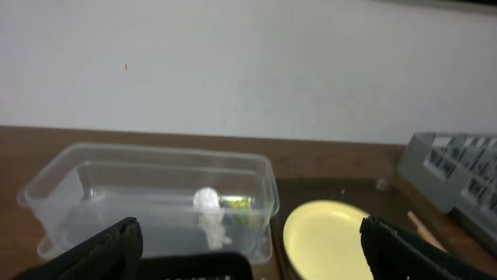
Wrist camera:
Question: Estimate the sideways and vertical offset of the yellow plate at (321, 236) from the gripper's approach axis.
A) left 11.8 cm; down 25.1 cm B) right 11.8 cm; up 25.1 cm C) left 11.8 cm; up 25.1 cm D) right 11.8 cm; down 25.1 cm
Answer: D

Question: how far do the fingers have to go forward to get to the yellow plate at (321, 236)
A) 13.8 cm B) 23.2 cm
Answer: B

